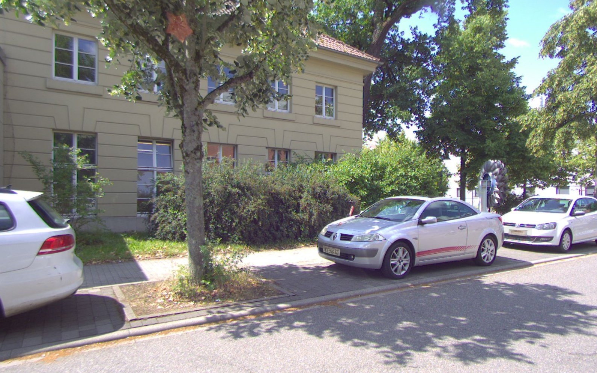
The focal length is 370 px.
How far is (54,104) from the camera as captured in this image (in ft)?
38.8

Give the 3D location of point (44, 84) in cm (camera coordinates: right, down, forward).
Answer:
(-813, -314, 1174)

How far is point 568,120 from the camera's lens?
12.7 m

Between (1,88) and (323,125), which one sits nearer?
(1,88)

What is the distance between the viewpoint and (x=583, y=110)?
14.1 m

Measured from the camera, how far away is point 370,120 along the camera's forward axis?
27727 mm

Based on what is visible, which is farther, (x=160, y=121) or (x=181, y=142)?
(x=160, y=121)

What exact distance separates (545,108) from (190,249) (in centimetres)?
1419

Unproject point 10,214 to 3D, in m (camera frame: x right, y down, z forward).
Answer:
(-2.93, 0.27, 3.69)

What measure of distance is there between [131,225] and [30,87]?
5174 millimetres

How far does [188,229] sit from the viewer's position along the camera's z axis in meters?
5.23

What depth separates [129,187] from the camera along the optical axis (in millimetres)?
13024

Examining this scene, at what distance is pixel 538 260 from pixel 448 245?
9.24 feet

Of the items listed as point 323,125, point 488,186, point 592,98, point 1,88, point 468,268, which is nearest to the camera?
point 468,268

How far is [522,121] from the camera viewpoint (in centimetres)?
1467

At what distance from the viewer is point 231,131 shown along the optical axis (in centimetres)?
1510

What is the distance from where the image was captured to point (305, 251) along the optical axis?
865 centimetres

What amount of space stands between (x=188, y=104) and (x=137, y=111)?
9178 millimetres

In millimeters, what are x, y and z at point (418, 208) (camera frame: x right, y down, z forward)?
(2235, 396, 6906)

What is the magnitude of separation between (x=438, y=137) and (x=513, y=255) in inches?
838

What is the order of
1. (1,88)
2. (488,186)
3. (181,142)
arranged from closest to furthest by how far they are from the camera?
(181,142) < (1,88) < (488,186)

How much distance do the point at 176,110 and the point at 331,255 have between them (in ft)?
11.5

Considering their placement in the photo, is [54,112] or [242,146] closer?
[54,112]
